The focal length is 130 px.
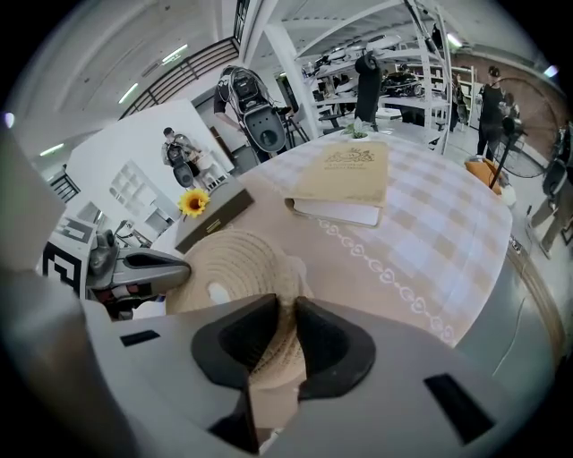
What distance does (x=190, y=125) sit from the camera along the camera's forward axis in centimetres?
202.0

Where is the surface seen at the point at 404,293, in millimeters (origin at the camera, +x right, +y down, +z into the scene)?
(130, 71, 116)

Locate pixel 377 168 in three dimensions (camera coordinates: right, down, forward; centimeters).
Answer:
(14.6, -10.2, 18.7)

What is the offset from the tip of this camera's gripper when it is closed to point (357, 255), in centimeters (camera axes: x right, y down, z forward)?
(9.9, -2.1, 6.0)

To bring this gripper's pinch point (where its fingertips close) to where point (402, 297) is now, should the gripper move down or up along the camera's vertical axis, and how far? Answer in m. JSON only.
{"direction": "down", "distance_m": 0.021}

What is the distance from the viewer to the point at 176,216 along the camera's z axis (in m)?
2.811

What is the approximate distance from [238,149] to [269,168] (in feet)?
16.880

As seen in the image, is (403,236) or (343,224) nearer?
(403,236)

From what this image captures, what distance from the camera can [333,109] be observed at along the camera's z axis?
8.430 feet

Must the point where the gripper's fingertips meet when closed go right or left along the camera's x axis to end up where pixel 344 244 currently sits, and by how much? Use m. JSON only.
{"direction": "right", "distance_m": 0.087}

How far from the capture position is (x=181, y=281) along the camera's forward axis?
15.6 cm

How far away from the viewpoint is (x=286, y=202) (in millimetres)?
242

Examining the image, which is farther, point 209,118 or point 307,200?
point 209,118

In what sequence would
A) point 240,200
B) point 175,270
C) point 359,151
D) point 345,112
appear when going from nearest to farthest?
point 175,270 < point 359,151 < point 240,200 < point 345,112

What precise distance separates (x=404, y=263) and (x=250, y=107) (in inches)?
59.26

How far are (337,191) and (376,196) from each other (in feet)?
0.177

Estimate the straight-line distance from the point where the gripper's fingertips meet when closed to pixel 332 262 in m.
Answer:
0.096

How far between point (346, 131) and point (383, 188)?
0.236m

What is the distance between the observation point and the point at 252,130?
1.085 meters

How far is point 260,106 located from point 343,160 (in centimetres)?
125.3

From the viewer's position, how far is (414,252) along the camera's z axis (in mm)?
135

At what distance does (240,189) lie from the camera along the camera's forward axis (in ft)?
1.028

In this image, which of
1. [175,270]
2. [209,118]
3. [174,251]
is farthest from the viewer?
[209,118]

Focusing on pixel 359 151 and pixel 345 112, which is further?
pixel 345 112

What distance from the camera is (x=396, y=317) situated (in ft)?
0.351

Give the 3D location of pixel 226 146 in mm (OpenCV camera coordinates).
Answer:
(-2083, -2900, 3971)

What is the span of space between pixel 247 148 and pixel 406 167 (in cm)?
539.0
